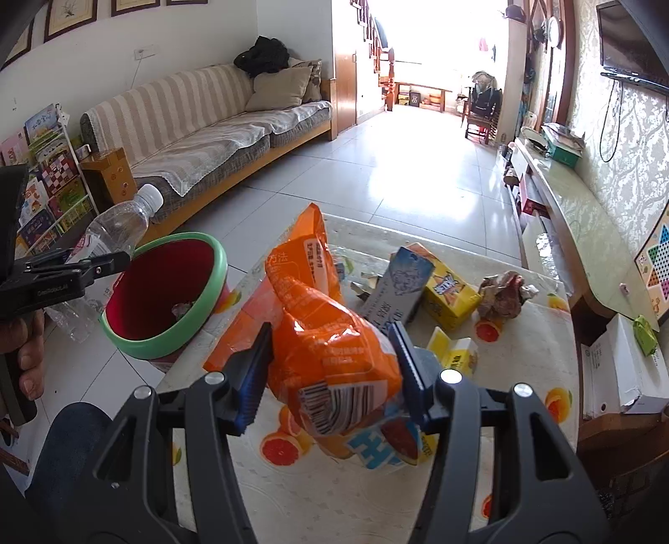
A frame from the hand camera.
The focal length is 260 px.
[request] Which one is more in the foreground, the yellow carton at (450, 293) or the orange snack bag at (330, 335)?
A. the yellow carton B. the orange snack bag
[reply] B.
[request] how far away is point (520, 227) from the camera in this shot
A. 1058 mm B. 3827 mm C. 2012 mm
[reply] A.
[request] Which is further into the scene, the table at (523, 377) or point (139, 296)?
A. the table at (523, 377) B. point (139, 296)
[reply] B.
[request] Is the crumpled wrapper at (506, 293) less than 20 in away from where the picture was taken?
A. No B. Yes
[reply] B.
